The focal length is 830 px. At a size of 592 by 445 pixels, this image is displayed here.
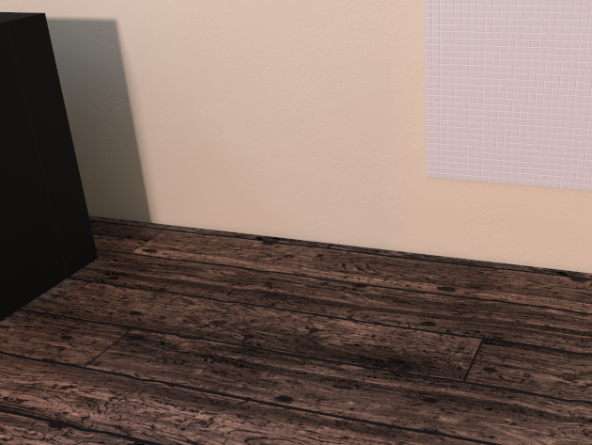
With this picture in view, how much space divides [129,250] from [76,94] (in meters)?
0.57

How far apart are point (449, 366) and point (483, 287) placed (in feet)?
1.42

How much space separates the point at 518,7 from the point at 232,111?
3.11 feet

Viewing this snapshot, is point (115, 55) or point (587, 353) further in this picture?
point (115, 55)

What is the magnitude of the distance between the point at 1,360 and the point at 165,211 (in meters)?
0.91

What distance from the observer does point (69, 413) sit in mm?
1929

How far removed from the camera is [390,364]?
2.01 metres

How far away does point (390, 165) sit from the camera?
2.50m

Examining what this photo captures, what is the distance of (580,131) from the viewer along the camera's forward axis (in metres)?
2.21

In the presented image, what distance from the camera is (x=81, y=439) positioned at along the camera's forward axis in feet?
6.02

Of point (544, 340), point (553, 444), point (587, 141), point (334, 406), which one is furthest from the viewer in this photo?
point (587, 141)

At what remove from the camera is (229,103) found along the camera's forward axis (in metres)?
2.64

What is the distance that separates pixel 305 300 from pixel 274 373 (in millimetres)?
375

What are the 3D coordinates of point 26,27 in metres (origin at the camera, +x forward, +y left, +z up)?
(2.34, 0.73, 0.53)

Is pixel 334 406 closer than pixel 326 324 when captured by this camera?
Yes

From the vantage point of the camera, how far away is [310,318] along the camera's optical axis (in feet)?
7.40

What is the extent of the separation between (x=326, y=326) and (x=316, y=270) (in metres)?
0.35

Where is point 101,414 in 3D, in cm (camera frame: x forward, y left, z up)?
(192, 44, -43)

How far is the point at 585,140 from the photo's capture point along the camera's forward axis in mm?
2215

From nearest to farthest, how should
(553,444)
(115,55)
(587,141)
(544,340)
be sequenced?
(553,444) < (544,340) < (587,141) < (115,55)

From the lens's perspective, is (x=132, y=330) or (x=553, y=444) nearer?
(x=553, y=444)

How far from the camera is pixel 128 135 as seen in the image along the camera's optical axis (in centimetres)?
286

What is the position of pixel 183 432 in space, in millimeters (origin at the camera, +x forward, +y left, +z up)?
(1829, 243, -456)
